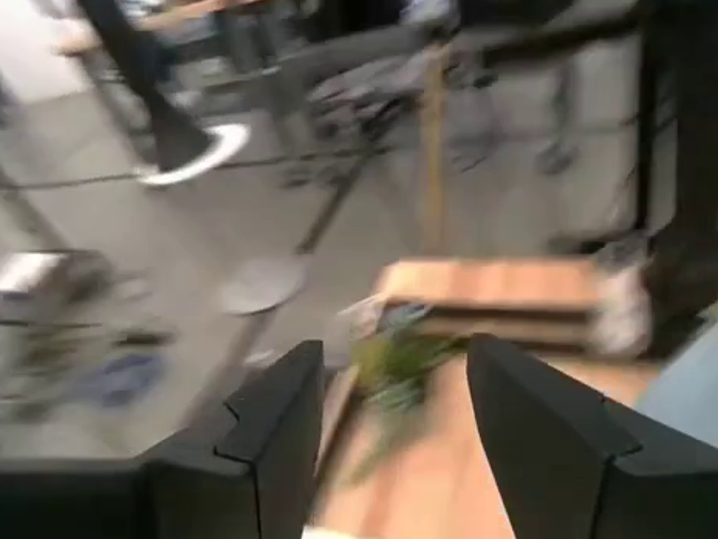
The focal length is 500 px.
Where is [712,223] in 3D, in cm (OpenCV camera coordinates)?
(32.4, -4.2, 46.0)

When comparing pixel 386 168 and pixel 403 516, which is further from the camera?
pixel 386 168

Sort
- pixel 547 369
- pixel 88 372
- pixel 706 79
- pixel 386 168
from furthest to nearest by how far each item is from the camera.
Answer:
pixel 386 168, pixel 88 372, pixel 706 79, pixel 547 369

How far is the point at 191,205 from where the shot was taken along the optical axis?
3.059 metres

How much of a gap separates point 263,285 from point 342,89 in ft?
3.521

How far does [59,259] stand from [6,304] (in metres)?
0.338

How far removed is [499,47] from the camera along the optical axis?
776mm

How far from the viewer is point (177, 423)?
1.737 metres

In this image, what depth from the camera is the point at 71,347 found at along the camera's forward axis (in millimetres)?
2270

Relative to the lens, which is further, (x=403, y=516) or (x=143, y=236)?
(x=143, y=236)

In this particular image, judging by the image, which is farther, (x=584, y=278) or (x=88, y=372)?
(x=88, y=372)

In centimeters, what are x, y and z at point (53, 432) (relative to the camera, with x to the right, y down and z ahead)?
(-117.2, 62.6, 188.2)

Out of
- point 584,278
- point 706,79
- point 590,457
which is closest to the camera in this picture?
point 590,457

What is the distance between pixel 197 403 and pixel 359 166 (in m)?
1.597

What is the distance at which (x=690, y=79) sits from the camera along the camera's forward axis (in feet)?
1.312

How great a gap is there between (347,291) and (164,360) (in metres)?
0.796

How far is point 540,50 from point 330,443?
0.643 m

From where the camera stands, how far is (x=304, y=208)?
2.638 m

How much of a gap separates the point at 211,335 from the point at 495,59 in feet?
5.310

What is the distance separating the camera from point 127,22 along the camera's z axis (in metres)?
1.501

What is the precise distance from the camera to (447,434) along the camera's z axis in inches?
23.09

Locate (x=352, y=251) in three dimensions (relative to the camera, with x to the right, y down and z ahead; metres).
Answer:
(-0.031, -0.078, 2.224)

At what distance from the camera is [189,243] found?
2691 mm
